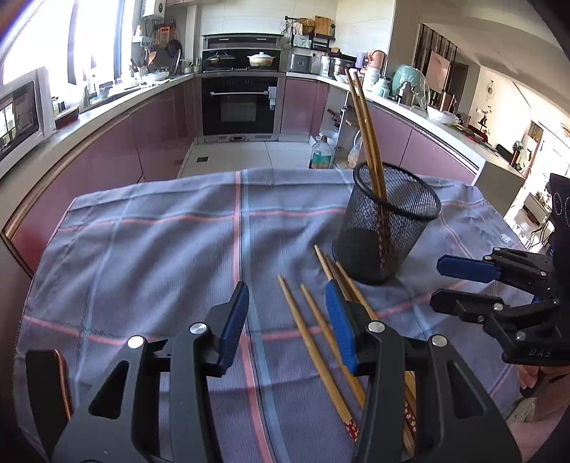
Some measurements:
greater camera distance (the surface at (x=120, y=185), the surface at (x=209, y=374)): the surface at (x=120, y=185)
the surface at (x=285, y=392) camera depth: 13.1 cm
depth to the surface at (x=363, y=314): 8.7 cm
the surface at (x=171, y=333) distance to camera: 14.8 cm
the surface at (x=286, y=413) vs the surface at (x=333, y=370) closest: the surface at (x=286, y=413)
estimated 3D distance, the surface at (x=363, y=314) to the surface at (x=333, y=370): 9.6 cm
